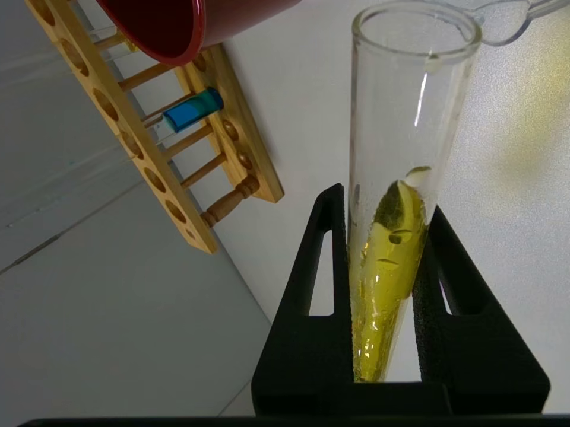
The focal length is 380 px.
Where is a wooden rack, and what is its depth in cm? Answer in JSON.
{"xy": [229, 128], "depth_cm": 32.2}
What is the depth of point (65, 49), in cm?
22.2
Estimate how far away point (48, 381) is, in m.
0.452
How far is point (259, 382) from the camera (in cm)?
6.8
